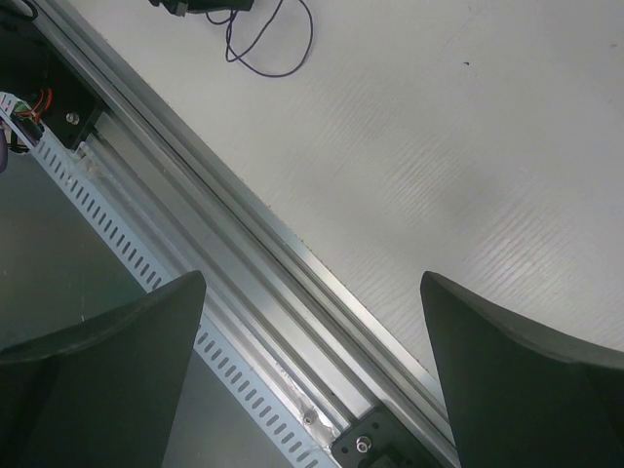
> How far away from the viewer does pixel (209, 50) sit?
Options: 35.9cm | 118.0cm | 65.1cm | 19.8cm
35.9cm
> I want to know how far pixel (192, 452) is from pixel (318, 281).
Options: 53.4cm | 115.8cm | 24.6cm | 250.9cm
24.6cm
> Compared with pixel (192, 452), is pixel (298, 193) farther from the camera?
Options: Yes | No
No
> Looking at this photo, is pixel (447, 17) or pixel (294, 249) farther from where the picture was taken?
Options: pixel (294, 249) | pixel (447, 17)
pixel (294, 249)
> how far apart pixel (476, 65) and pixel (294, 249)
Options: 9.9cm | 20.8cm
20.8cm
